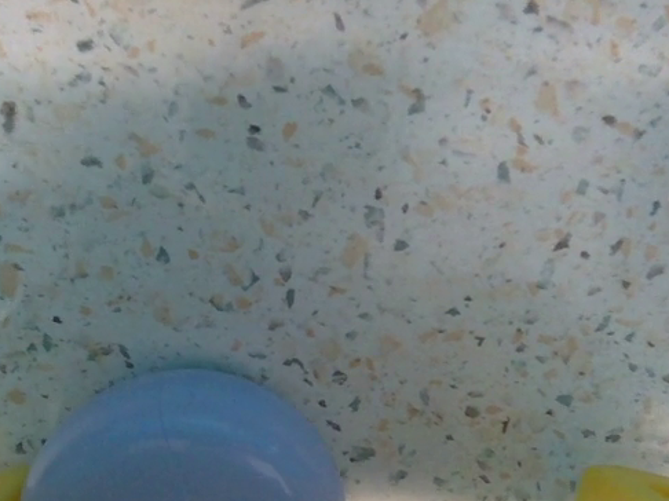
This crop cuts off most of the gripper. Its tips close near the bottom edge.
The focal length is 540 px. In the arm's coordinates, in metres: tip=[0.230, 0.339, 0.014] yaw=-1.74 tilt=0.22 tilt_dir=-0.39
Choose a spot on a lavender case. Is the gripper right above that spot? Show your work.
Lavender case: pixel (183, 496)
Spot straight below the gripper: (316, 494)
Error right in the picture ≈ -0.021 m
Error up in the picture ≈ 0.009 m
Picture right, in the arm's axes = (cos(yaw), sin(yaw)) = (cos(-1.74), sin(-1.74)) = (-0.168, -0.986)
Picture up, in the arm's axes = (-sin(yaw), cos(yaw)) = (0.986, -0.168)
Move = error right · picture right + error up · picture up = -0.021 · (-0.168, -0.986) + 0.009 · (0.986, -0.168) = (0.012, 0.019) m
Target = tip + move = (0.230, 0.339) + (0.012, 0.019) = (0.242, 0.358) m
Length of the move = √(0.012² + 0.019²) = 0.022 m
Lined up (within 0.02 m)? 0.022 ≥ 0.02, so no
